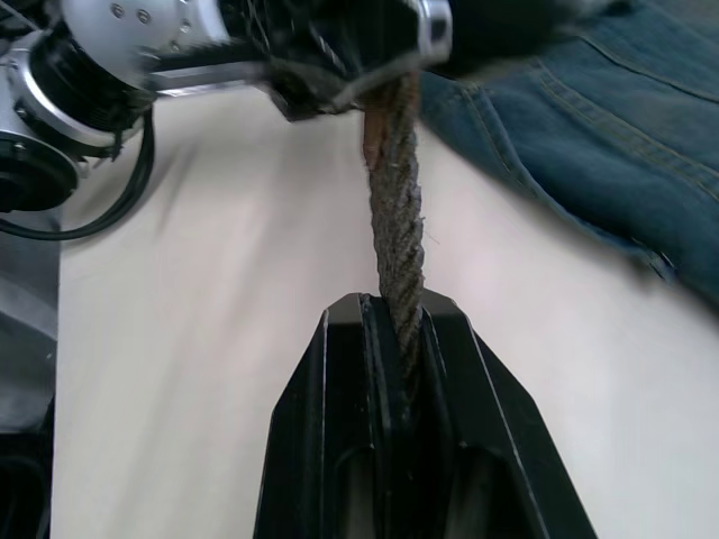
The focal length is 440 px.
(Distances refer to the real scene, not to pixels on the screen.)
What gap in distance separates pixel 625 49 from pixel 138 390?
0.333m

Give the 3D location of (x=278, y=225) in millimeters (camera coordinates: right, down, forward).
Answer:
(-46, -22, 255)

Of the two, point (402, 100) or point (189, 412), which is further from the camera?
point (189, 412)

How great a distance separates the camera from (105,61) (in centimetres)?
19.3

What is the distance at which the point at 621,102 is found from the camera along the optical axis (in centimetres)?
23.7

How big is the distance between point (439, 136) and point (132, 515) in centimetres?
25.3

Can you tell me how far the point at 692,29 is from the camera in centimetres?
25.7

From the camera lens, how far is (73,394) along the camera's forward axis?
0.224 meters

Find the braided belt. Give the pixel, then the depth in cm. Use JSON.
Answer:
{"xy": [394, 191], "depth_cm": 7.5}

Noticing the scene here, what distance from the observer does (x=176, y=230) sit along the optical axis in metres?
0.271

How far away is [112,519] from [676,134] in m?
0.317

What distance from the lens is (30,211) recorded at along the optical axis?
0.843ft

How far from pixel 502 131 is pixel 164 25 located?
17.4 cm

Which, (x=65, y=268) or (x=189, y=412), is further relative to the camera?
(x=65, y=268)

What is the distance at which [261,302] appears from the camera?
229 mm

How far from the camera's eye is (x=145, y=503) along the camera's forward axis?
0.185 metres

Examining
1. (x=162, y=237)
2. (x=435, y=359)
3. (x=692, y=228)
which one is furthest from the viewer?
(x=162, y=237)

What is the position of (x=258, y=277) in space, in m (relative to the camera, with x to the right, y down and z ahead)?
(-0.053, 0.008, 0.238)
